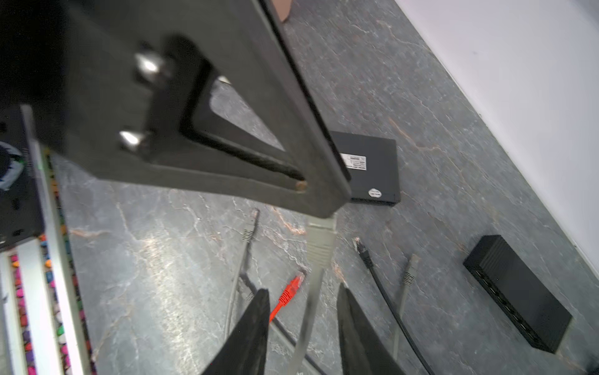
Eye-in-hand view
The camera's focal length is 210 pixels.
Distance from the jaw tips to the red plug along the approach axis? Tell me briefly. Something like 4.9 inches.
Checking alignment with the red plug: does the arm go left or right? Tell me briefly. Left!
